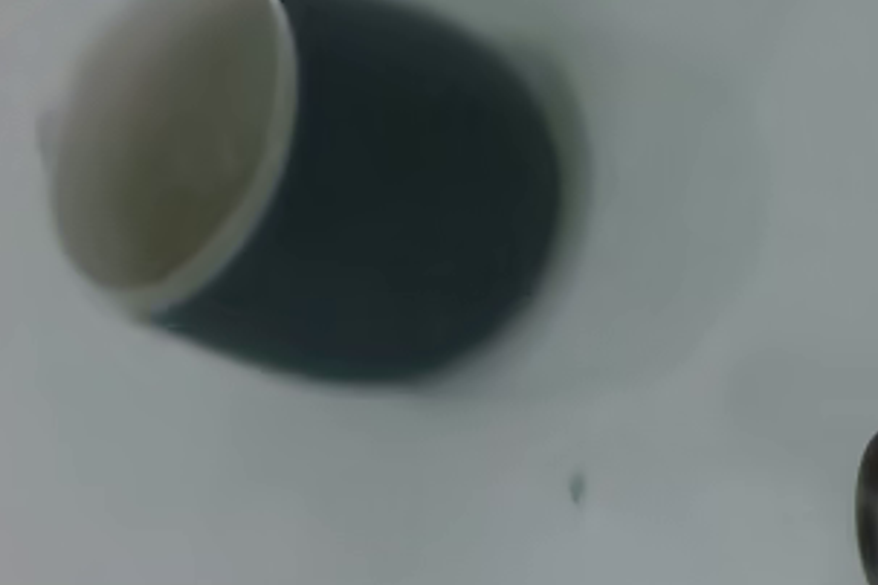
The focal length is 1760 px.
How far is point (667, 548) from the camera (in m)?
0.367
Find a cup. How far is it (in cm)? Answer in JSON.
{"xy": [302, 178], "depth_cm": 33.6}
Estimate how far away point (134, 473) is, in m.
0.483
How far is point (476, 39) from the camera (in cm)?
41.3
